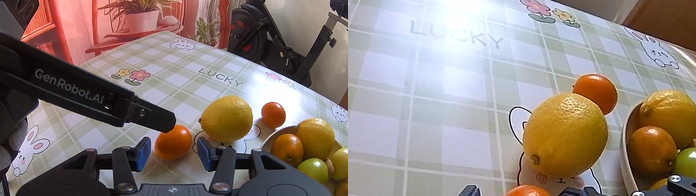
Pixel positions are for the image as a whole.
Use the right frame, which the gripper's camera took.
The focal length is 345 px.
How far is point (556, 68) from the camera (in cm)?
32.8
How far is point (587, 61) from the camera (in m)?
0.362
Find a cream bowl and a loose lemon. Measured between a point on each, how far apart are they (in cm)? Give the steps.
Cream bowl: at (627, 152), depth ≈ 26.4 cm
Loose lemon: at (565, 136), depth ≈ 20.7 cm
Offset in the image plane ≈ 5.9 cm
Depth offset = 26.4 - 20.7 = 5.7 cm
Total distance = sqrt(offset in the image plane^2 + depth offset^2) = sqrt(5.9^2 + 5.7^2) = 8.2 cm
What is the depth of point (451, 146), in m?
0.221
